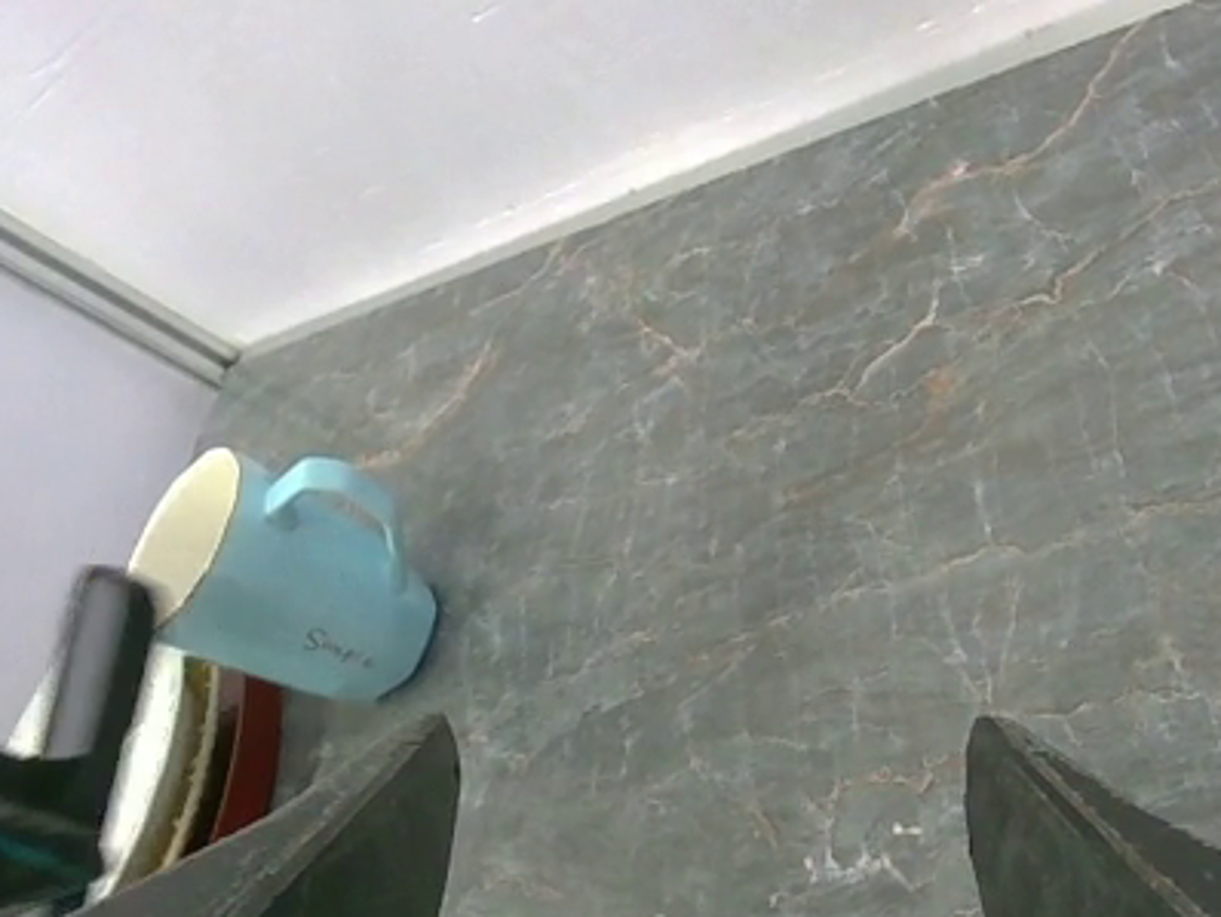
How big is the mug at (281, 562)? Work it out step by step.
Real size ≈ 12.6 cm
Edge pixels: (152, 519), (437, 614)
Size in the image = √((437 - 152)² + (614 - 519)²) = 300 px
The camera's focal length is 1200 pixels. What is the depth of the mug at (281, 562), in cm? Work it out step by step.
Distance = focal length · real size / size in the image = 1200 · 12.6 / 300 = 50.4 cm
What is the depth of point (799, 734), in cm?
37.9
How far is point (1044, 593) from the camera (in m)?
0.342
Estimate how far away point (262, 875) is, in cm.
9.5
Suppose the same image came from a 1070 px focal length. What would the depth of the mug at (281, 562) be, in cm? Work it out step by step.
Distance = focal length · real size / size in the image = 1070 · 12.6 / 300 = 44.9 cm
